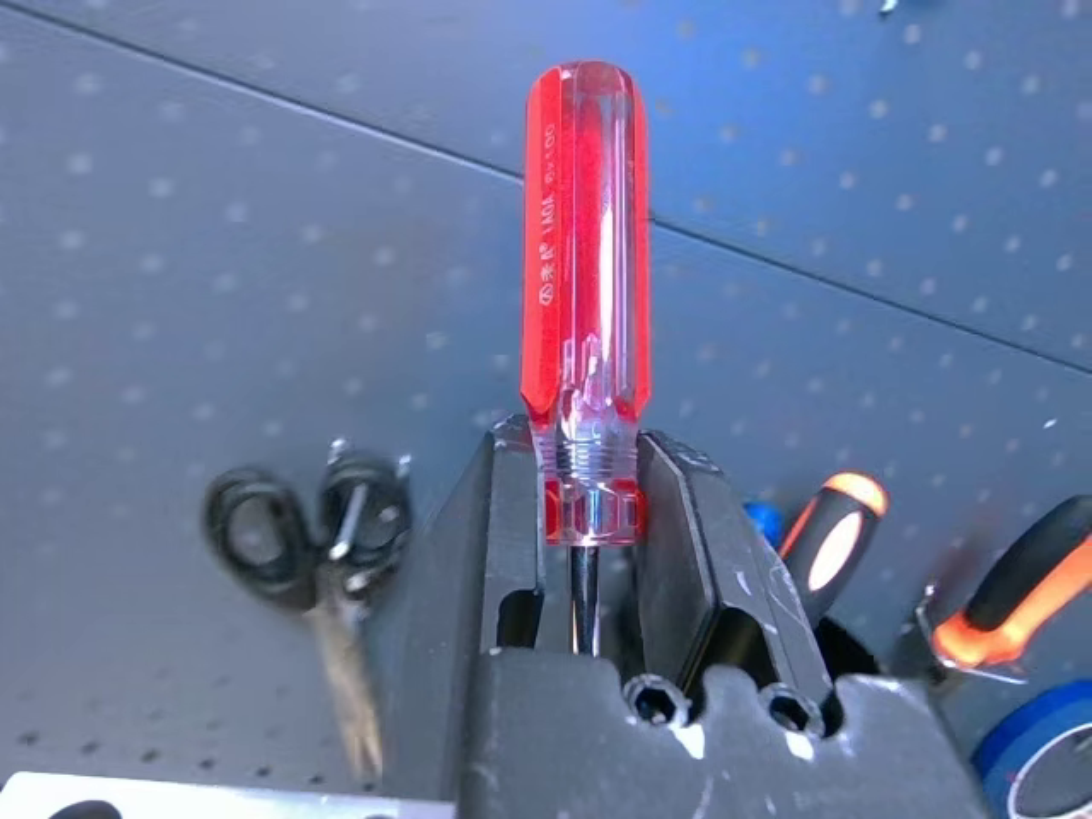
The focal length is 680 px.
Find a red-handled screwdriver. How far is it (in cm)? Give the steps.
Position in the image: (582, 290)
Opposite edges: (522, 357), (649, 357)
Size in pixels = 649 - 522 = 127 px
True size ≈ 2.2 cm
Depth = focal length × true size / size in pixels = 680 × 2.2 / 127 = 11.8 cm
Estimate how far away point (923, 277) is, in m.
0.250
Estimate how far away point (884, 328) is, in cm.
25.5
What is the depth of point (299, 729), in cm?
29.9
